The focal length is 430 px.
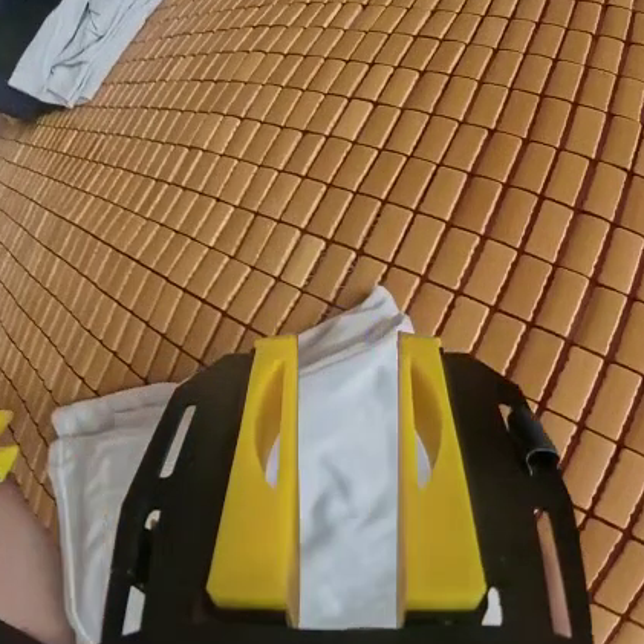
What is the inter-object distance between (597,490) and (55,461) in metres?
0.40

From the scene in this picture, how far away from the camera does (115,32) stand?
50.8cm

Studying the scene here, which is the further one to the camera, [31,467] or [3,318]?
[3,318]

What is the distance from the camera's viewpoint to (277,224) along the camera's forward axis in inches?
11.97

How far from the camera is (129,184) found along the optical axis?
0.40m

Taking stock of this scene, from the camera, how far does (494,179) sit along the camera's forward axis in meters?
0.24

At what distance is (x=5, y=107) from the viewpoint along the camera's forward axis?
1.748 feet

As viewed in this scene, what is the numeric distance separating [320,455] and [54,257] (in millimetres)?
385

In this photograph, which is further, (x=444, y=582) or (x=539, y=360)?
(x=539, y=360)

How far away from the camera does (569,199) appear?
0.728ft

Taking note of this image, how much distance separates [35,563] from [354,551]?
0.37 meters

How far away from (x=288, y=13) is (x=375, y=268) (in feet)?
1.02

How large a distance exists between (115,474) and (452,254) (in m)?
0.29

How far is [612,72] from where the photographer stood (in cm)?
22.5

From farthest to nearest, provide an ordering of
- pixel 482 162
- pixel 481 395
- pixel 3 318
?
pixel 3 318, pixel 482 162, pixel 481 395

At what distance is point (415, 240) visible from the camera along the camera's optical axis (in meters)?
0.26

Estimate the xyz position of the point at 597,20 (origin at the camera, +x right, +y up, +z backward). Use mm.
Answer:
(204, 232, -238)

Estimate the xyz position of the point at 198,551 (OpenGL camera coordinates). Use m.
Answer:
(-0.021, -0.038, -0.064)

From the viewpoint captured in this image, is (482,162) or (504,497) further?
(482,162)

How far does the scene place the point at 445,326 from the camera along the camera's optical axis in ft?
0.77

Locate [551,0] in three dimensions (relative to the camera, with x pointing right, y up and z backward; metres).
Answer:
(0.178, 0.259, -0.257)

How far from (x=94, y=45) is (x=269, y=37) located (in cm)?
33.2

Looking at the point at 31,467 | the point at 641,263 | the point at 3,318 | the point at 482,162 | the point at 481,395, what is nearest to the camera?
the point at 481,395
